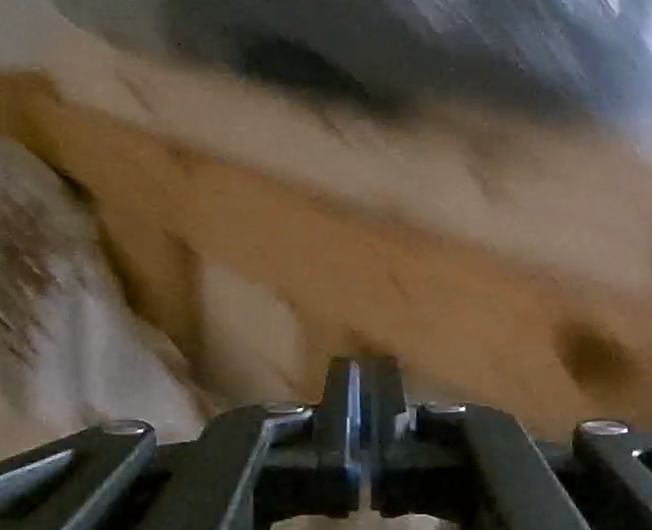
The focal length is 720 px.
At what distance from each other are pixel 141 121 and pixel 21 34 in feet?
1.04

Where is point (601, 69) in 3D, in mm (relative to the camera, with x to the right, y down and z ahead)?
(97, -68, 240)

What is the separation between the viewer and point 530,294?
0.878 ft

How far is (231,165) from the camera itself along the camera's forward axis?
1.397 ft

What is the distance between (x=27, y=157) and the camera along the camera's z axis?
1.971 feet

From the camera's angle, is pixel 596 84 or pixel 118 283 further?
pixel 118 283

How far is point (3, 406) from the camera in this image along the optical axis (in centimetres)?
42.9

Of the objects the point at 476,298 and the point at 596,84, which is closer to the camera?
the point at 596,84

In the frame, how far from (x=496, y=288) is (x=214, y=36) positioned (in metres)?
0.18

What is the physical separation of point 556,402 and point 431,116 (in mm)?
142

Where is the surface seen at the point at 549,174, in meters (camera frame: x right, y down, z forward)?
(0.090, -0.036, 0.288)

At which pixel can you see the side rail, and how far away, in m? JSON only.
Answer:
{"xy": [452, 296], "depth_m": 0.293}

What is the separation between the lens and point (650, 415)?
0.23 metres

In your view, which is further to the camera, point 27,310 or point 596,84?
point 27,310

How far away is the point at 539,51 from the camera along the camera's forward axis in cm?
24.6

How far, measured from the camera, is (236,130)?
0.43m

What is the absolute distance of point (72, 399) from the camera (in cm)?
44.3

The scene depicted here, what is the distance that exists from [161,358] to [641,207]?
1.012ft
